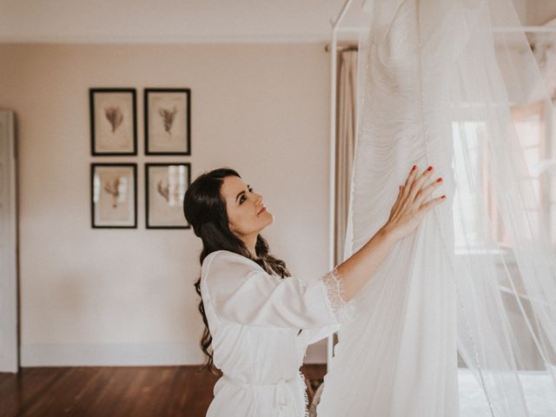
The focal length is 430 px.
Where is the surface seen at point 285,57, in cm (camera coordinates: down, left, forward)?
(-122, -6, 349)

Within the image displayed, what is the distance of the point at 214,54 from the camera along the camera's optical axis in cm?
349

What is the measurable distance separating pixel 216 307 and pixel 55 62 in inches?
127

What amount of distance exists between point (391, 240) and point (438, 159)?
8.8 inches

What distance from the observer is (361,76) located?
176 centimetres

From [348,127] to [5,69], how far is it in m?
2.83

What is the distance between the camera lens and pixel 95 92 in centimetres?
350

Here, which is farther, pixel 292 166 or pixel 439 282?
pixel 292 166

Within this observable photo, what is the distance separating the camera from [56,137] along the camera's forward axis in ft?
11.6

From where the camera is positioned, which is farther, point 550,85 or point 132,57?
point 132,57

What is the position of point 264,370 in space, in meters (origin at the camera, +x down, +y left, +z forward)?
(0.48, 0.04, 1.28)

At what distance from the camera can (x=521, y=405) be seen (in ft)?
2.89

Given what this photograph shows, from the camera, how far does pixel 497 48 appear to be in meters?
0.98

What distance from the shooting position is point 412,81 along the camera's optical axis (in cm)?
113

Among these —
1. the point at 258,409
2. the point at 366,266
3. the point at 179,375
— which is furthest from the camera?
the point at 179,375

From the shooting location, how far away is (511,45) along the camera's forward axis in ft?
3.22

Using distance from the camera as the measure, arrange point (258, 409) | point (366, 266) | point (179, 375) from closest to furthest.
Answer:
1. point (366, 266)
2. point (258, 409)
3. point (179, 375)

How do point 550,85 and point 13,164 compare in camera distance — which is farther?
point 13,164

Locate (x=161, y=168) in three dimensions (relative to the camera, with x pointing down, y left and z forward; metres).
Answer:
(-0.33, 0.95, 3.51)

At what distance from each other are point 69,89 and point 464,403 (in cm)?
355

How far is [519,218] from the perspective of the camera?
933 millimetres

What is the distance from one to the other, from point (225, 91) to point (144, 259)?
1.52 meters

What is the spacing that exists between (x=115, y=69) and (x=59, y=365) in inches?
97.1
